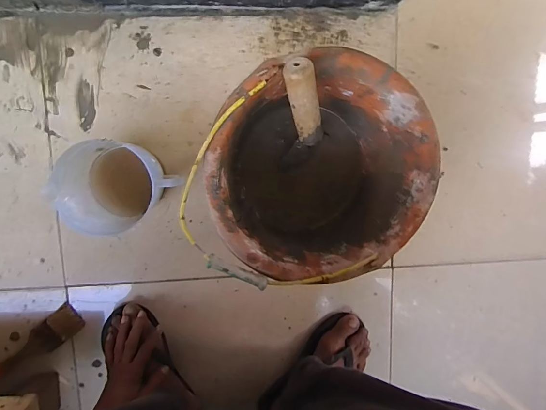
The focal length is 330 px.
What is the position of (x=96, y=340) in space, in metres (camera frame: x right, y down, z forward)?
(-0.319, 0.245, 0.575)

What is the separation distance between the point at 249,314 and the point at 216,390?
0.16 metres

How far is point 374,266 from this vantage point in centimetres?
42.9

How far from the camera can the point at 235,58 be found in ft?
1.81

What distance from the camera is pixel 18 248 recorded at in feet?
1.73

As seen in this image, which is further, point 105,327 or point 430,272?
point 430,272

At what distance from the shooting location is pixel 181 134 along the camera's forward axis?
57.2 cm

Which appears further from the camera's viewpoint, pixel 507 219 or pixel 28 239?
pixel 507 219

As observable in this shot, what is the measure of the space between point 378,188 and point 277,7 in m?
0.33

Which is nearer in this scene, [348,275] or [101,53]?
[348,275]

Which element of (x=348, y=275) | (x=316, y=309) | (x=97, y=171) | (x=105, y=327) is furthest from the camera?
(x=316, y=309)

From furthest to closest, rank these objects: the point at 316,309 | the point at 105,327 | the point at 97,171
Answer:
the point at 316,309
the point at 105,327
the point at 97,171

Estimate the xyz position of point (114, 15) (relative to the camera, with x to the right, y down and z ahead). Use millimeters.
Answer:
(-253, -303, 512)

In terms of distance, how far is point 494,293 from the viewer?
68.3 cm

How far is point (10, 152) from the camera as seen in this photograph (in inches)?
20.04

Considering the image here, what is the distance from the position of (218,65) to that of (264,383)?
0.58 metres

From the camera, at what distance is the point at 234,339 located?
2.065 ft

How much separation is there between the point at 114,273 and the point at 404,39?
2.140 feet

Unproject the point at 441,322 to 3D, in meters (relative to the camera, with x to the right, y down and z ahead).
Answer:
(0.326, 0.229, 0.681)

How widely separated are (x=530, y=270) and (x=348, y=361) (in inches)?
15.42

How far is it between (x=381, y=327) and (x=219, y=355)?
316mm

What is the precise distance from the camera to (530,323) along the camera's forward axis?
703 millimetres

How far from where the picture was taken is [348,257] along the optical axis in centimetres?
45.0
